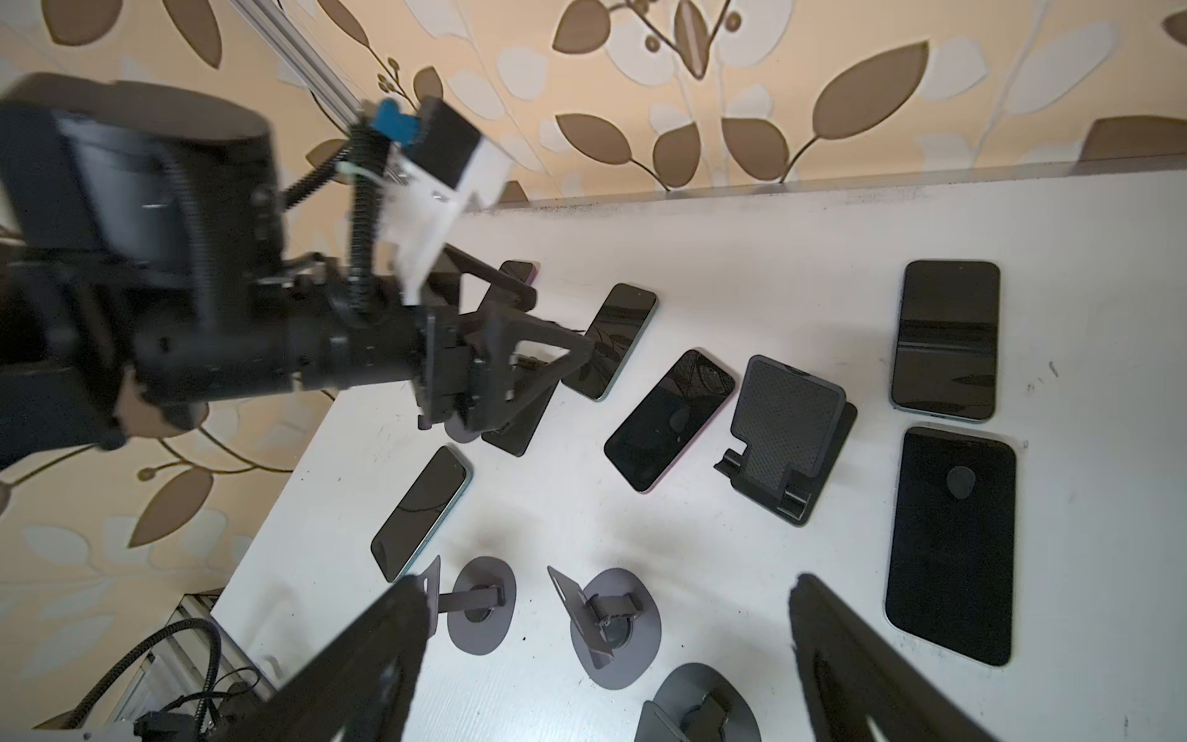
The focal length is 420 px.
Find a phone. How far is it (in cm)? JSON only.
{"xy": [946, 349], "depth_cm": 36.3}
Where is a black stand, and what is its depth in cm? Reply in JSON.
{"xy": [793, 415], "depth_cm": 29.8}
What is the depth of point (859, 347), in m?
0.399
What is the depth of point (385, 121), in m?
0.178
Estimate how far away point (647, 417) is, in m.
0.453
